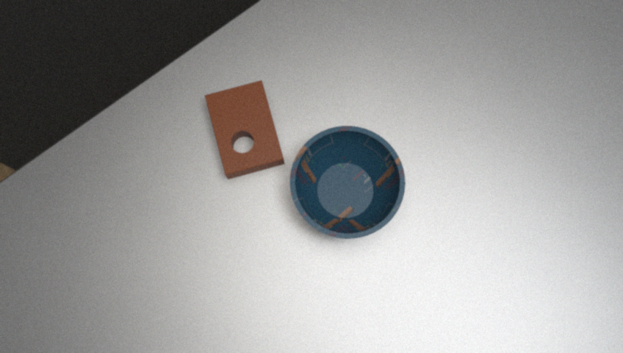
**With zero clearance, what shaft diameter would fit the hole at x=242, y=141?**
around 1.8 centimeters

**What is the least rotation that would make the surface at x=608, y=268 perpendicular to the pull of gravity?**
around 0°

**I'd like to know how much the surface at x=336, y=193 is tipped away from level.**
around 0°

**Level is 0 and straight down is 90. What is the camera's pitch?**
around 78°

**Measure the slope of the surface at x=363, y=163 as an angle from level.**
around 52°

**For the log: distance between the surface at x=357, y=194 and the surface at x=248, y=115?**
around 10.5 centimeters

